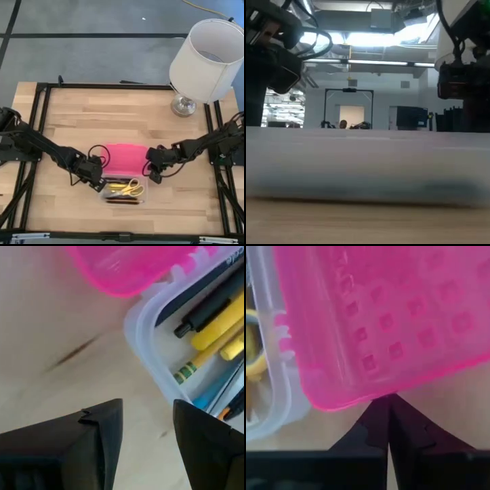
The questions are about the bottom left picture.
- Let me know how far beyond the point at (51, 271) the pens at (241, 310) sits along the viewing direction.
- Around 4 cm.
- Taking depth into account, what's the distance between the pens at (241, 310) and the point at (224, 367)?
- Around 4 cm.
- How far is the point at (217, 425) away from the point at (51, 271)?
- Around 10 cm.
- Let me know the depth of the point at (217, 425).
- Around 7 cm.
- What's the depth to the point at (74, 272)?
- Around 11 cm.
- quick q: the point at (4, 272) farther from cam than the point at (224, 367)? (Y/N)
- N.
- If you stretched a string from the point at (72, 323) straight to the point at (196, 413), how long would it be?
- Around 7 cm.
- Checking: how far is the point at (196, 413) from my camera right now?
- Around 9 cm.
